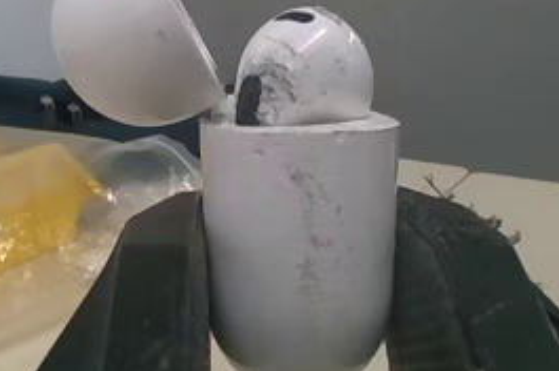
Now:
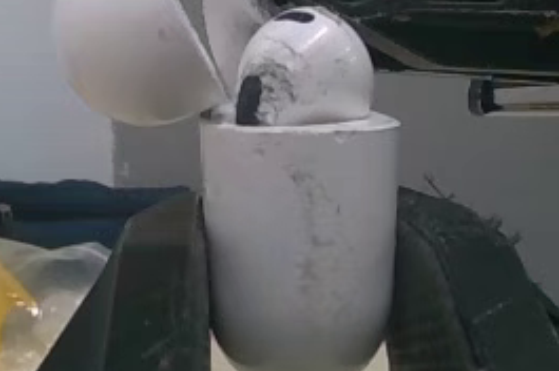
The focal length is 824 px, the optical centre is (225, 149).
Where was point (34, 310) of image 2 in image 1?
[110, 197]
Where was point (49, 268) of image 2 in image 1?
[120, 159]
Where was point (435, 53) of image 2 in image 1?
moved
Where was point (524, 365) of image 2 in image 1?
on the gripper
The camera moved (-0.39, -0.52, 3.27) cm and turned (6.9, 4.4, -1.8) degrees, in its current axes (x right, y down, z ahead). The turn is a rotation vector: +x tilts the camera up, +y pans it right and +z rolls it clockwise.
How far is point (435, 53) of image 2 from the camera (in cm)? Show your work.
Same point in image 1: it moved, so can't triangulate
Estimated depth ≈ 9.7 cm
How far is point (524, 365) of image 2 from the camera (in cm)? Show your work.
Same point in image 1: it moves with the camera, so can't triangulate
Estimated depth ≈ 6.4 cm
